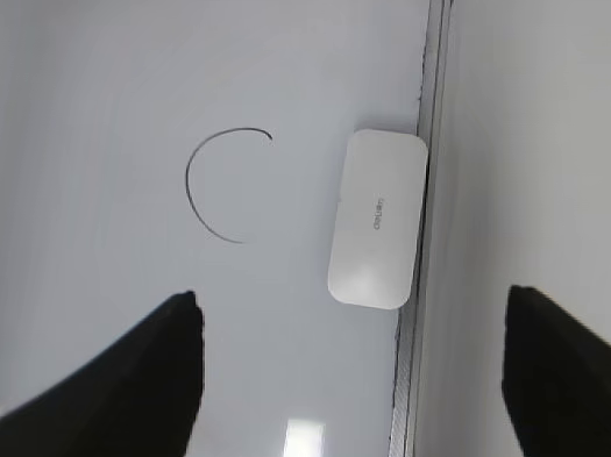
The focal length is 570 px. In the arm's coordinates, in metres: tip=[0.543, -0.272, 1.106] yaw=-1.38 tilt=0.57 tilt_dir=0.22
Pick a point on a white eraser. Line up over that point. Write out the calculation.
White eraser: pixel (381, 200)
Where the gripper would land: (351, 301)
Error right in the picture ≈ 0.023 m
Error up in the picture ≈ 0.074 m
Picture right, in the arm's axes = (cos(yaw), sin(yaw)) = (cos(-1.38), sin(-1.38)) = (0.190, -0.982)
Picture up, in the arm's axes = (-sin(yaw), cos(yaw)) = (0.982, 0.190)
Move = error right × picture right + error up × picture up = 0.023 × (0.190, -0.982) + 0.074 × (0.982, 0.190) = (0.077, -0.009) m
Target = tip + move = (0.543, -0.272) + (0.077, -0.009) = (0.620, -0.281) m
Length of the move = √(0.077² + (-0.009)²) = 0.078 m
Lined up before moving (within 0.02 m)? 0.078 ≥ 0.02, so no
